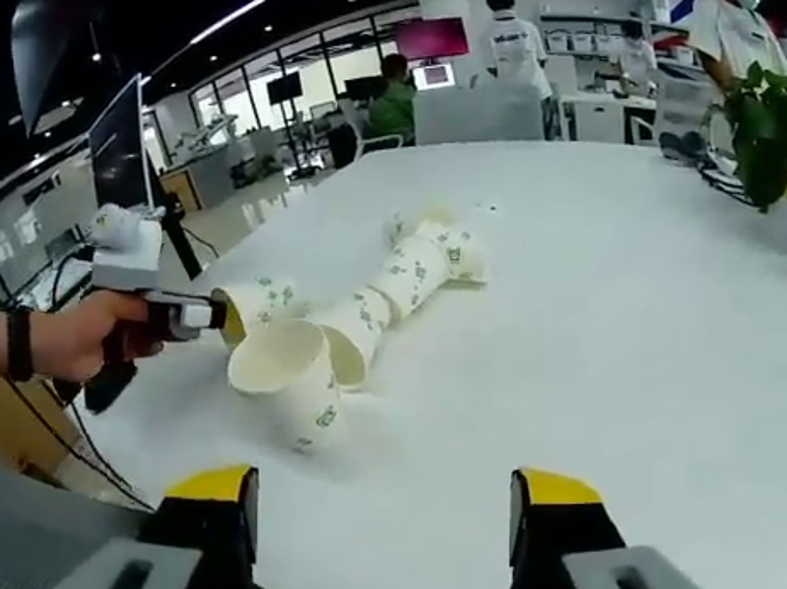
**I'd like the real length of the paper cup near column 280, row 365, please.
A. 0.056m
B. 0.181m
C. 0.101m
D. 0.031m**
C.

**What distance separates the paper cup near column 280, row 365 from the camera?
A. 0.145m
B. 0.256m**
B.

